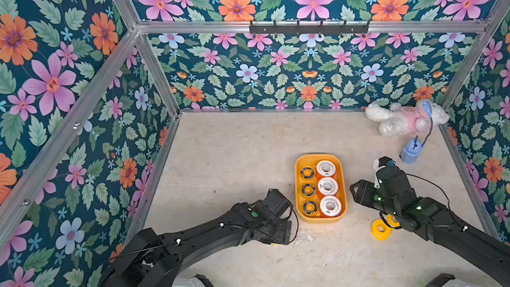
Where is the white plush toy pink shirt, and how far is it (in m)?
(394, 119), 1.057 m
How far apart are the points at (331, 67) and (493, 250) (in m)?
0.80
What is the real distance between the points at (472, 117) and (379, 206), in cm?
62.8
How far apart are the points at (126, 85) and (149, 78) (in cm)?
15.6
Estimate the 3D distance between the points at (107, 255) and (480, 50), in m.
1.41
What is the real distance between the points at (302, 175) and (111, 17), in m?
0.79
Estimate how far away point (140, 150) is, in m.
1.03
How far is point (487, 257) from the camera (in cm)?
48.0
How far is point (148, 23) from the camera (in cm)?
94.9
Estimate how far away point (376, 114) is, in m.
1.12
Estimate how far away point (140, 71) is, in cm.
101.9
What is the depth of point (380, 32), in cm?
98.6
